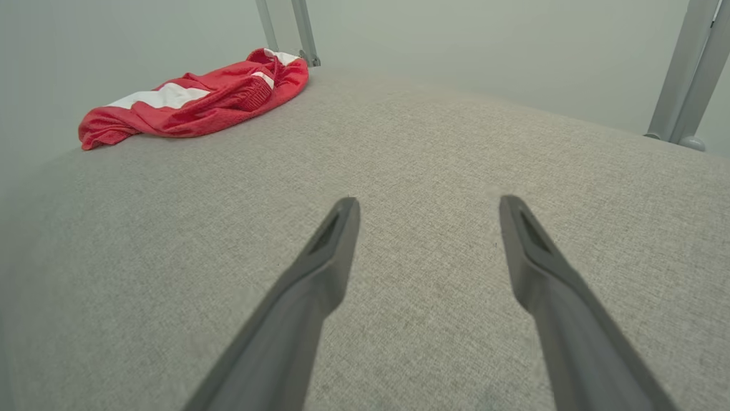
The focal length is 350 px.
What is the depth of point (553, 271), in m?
0.08
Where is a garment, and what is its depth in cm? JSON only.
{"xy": [195, 105], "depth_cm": 39.6}
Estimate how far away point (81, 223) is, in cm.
30.2
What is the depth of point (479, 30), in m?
0.74
